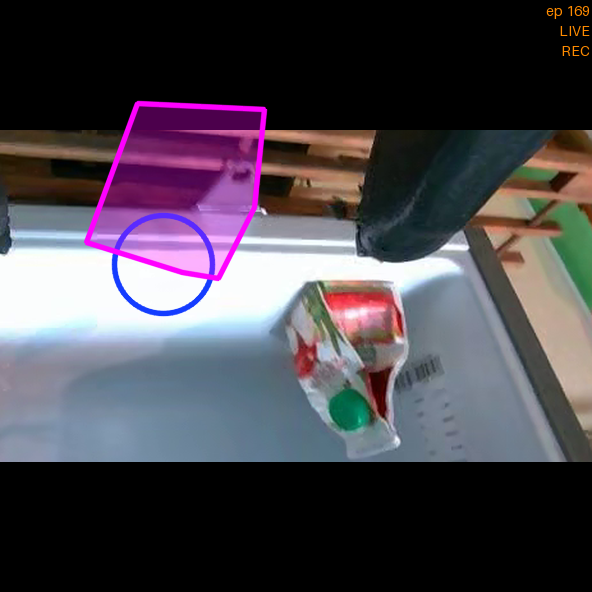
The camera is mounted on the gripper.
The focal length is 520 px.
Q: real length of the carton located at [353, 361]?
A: Approximately 12.6 centimeters.
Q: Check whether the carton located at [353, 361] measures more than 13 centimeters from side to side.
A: No.
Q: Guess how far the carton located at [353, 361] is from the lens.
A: Approximately 34.9 centimeters.
